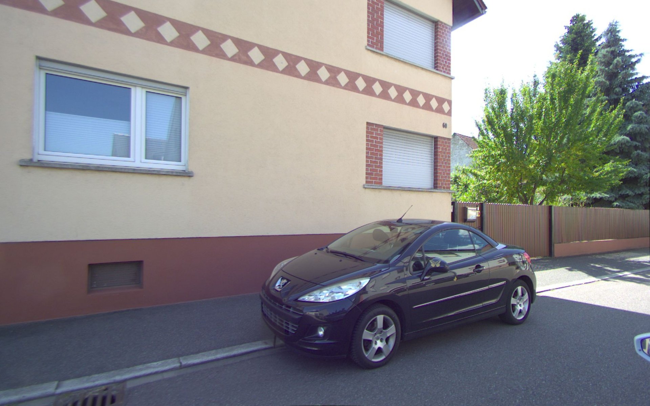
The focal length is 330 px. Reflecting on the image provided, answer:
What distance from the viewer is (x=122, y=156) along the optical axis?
4.80 metres

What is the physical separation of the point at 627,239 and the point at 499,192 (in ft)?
23.7

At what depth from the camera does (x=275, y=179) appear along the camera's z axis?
5.93m

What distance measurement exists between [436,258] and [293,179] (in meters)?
3.29

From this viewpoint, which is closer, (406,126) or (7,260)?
(7,260)

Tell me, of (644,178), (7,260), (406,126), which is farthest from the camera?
(644,178)

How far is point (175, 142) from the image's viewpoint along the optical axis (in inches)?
207

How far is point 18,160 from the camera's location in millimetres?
4049

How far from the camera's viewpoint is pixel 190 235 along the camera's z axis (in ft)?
17.0

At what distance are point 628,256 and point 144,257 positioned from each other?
14.2 meters

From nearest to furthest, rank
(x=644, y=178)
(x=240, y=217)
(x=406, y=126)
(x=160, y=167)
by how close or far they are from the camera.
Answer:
(x=160, y=167) → (x=240, y=217) → (x=406, y=126) → (x=644, y=178)

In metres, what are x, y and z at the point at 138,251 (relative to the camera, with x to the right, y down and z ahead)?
(-2.70, 0.64, 4.77)

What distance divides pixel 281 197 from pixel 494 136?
9.55 m

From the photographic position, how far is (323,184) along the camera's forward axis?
6.47 meters

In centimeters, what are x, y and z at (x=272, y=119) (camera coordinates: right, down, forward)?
(-97, -147, 589)

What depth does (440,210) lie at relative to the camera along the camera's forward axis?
833 centimetres

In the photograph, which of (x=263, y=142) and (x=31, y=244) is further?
(x=263, y=142)

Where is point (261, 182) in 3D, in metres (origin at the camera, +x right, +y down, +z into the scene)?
(-1.14, -0.38, 5.79)

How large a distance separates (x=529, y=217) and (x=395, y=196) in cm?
596

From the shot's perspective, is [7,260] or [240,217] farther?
[240,217]

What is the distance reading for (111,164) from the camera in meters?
4.62

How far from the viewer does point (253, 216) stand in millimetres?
5715

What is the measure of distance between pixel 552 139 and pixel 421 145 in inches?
260
